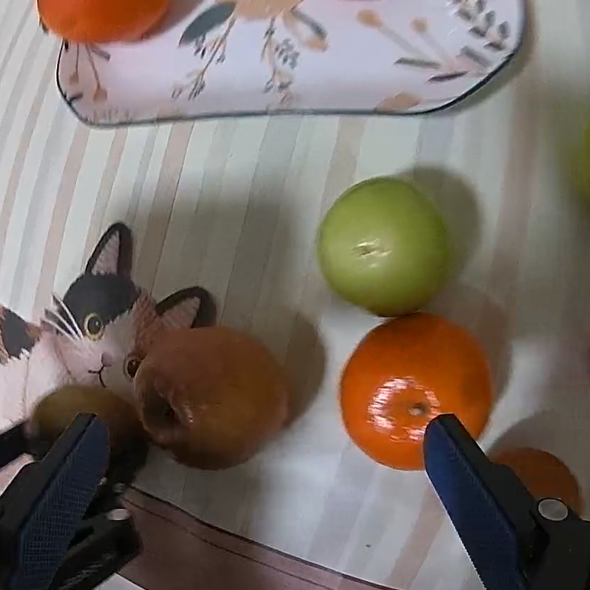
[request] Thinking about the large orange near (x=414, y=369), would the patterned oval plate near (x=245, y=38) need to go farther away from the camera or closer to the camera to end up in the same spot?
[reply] closer
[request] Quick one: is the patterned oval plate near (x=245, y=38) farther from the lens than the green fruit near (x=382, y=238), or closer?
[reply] farther
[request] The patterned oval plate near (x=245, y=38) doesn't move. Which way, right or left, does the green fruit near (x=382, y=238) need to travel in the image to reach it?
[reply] left
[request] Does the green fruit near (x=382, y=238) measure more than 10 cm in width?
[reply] No.
